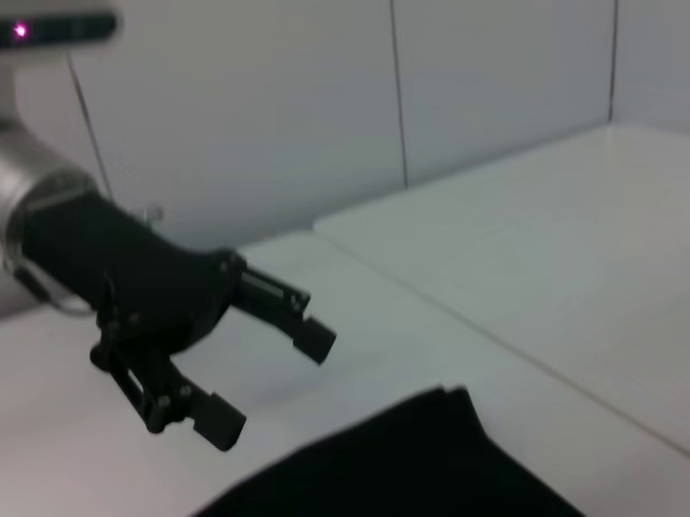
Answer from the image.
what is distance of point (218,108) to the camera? 79.3 cm
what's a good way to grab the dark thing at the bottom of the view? pinch its raised peak
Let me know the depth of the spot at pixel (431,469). 42.4 cm
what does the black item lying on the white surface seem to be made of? probably soft fabric
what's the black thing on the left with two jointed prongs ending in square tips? it's a two-fingered robot gripper.
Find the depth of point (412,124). 92.3 cm
